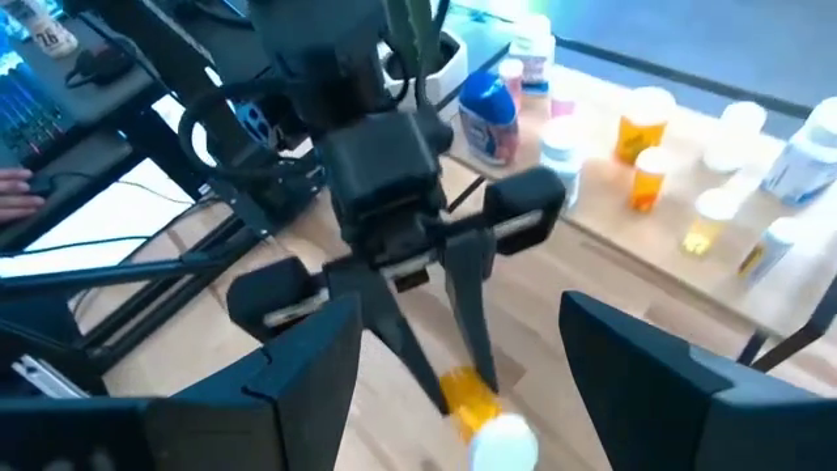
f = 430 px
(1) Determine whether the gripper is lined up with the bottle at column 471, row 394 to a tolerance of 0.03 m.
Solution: no
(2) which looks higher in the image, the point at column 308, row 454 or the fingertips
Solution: the fingertips
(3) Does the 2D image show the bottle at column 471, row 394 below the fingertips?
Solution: yes
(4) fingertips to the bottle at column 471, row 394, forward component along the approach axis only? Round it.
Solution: 0.05 m
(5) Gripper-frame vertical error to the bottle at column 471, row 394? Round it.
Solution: down: 0.07 m
